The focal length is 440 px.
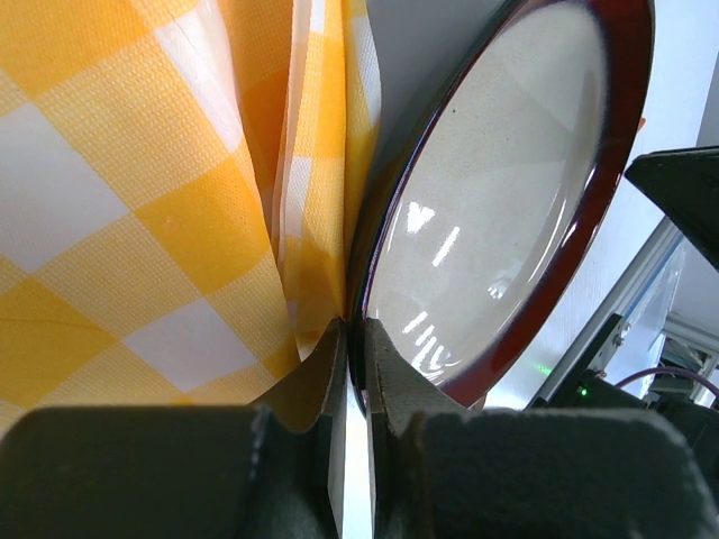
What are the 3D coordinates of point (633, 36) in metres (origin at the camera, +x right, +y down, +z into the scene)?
(0.118, -0.105, 0.182)

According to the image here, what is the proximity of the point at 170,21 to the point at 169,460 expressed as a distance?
81 mm

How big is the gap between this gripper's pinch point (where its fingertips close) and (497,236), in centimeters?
10.3

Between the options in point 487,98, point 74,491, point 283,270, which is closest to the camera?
point 74,491

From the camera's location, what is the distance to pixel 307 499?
54 millimetres

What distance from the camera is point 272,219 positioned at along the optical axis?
11.6cm

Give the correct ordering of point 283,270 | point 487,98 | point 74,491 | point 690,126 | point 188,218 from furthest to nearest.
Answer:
point 690,126 > point 487,98 > point 283,270 > point 188,218 > point 74,491

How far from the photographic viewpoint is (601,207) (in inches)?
9.68

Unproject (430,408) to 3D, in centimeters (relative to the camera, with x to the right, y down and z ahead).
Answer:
(1.2, 2.2, 7.4)

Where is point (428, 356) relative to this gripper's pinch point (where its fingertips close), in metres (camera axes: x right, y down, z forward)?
(0.037, 0.020, 0.068)

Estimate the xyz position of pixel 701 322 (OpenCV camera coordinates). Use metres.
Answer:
(0.556, 0.066, 0.692)

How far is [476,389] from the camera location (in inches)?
9.90

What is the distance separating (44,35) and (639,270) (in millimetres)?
545

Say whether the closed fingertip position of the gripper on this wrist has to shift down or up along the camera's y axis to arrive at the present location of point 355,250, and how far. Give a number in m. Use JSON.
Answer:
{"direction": "up", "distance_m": 0.027}

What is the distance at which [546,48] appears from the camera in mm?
165

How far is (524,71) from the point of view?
0.537 feet

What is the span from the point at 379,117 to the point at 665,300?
696 millimetres

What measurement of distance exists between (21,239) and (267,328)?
0.194 ft

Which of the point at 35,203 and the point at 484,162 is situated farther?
the point at 484,162

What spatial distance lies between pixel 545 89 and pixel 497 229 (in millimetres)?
64

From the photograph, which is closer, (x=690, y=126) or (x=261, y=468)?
(x=261, y=468)

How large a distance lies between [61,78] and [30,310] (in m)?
0.050

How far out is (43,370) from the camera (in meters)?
0.102

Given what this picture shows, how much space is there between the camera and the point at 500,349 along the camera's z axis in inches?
10.05

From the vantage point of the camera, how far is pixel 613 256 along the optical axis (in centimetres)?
39.8

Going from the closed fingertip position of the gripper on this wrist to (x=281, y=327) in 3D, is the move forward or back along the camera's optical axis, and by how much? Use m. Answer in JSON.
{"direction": "back", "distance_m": 0.025}

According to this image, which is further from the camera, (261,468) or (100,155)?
(100,155)
